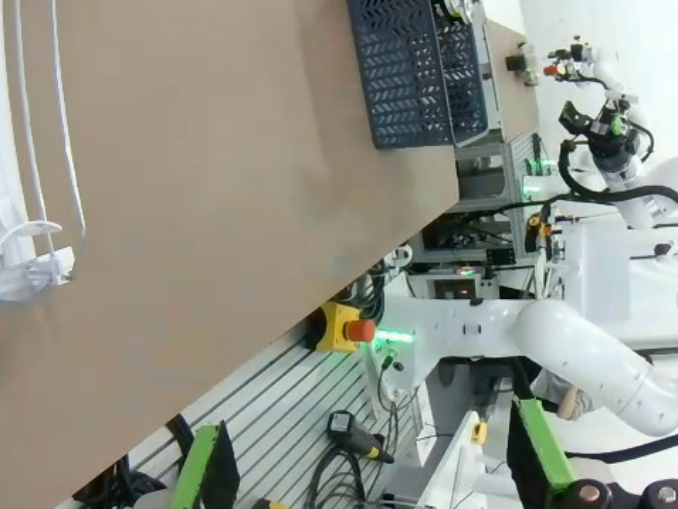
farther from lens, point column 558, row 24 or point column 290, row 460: point column 558, row 24
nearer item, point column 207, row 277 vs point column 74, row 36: point column 74, row 36
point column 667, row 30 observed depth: 298.5 centimetres
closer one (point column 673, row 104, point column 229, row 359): point column 229, row 359
